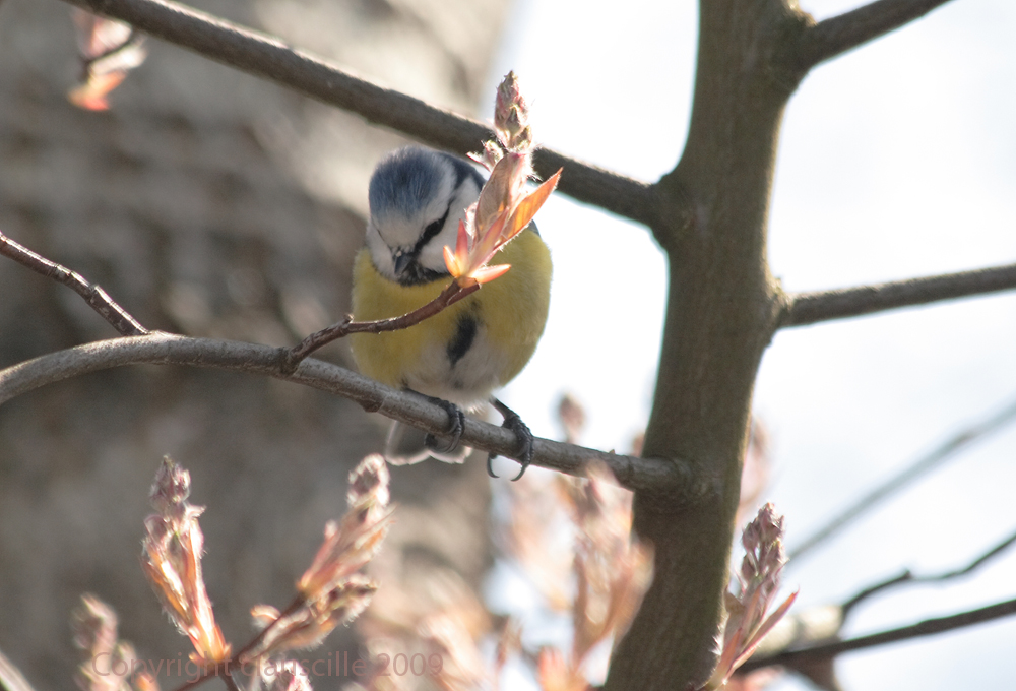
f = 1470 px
In the real world, the longest dimension of the thin twig located at column 376, row 325 is about 55 millimetres.
The overall length of the cluster of buds located at column 499, row 192 works out to 54 millimetres.
The z-distance from the camera to the cluster of buds located at column 499, row 192 is 378 millimetres.
The thin twig located at column 376, row 325 lies at a distance from the cluster of buds located at column 499, row 192 of about 56 millimetres.
